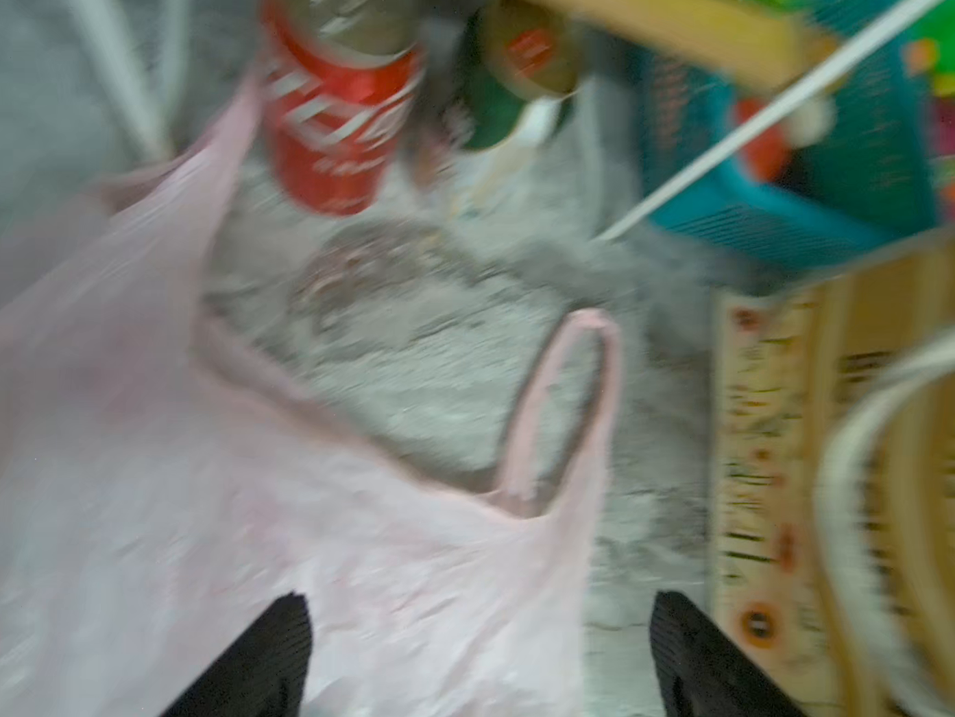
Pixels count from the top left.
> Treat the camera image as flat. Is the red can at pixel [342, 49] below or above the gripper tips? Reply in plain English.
In the camera image, the red can at pixel [342, 49] is above the gripper tips.
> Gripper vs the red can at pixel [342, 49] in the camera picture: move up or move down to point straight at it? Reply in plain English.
Move the hand up.
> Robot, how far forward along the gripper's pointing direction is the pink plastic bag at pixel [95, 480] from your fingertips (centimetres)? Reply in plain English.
Roughly 10.3 cm ahead of the tips.
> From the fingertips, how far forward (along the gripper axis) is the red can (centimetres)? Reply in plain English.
Close to 14.5 cm.
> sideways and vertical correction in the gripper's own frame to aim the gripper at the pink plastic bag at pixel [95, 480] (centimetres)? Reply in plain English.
Go 17.3 cm to the left and 5.1 cm down.
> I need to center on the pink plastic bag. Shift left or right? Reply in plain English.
left
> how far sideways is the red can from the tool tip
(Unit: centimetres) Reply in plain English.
About 5.1 cm to the left.
